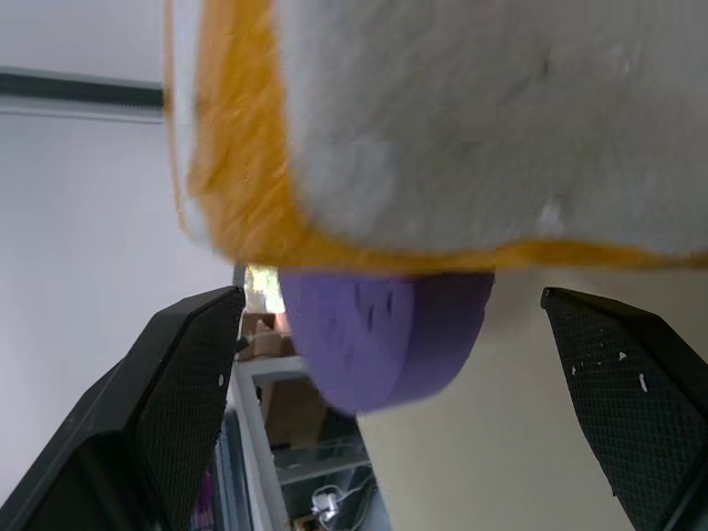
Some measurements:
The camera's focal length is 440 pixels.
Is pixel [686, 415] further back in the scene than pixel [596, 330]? no
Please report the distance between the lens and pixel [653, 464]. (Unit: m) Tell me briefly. Looks like 0.07 m.
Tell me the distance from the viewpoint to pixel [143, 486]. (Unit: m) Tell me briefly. Close to 0.06 m.
